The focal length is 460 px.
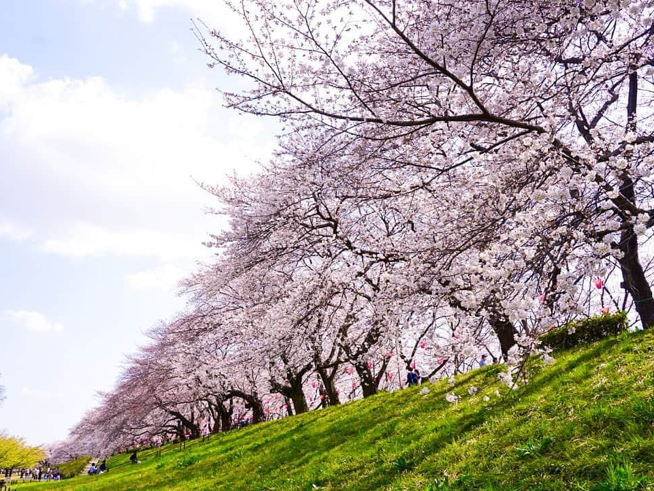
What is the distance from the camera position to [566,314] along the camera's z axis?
4.66 m

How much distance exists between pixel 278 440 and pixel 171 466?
6.20 metres

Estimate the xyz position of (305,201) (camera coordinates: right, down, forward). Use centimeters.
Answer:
(-59, -119, 1272)

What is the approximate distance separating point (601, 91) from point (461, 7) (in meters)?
3.13

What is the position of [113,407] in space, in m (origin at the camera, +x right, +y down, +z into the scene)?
(-15.54, 11.82, 34.15)

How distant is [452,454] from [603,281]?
295cm

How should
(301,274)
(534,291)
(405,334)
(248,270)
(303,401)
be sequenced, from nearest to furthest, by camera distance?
1. (534,291)
2. (405,334)
3. (248,270)
4. (301,274)
5. (303,401)

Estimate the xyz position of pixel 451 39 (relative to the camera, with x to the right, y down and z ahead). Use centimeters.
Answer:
(169, -280, 630)

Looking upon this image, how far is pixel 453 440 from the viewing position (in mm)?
6734

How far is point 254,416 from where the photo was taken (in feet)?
96.3

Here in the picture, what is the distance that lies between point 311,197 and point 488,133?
606cm

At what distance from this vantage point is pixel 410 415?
9.42 m

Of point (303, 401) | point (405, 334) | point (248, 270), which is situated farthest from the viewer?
point (303, 401)

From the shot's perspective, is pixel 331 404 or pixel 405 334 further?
pixel 331 404

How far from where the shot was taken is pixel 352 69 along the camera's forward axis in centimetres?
800

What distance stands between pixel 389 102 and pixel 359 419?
748cm

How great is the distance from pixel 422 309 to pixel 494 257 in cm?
269

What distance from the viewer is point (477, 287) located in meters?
5.76

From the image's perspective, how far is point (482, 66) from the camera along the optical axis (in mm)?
7020

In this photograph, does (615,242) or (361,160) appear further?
(361,160)

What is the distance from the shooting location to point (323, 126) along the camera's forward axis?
7208mm

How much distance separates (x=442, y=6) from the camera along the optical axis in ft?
23.1

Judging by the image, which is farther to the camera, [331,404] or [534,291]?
[331,404]
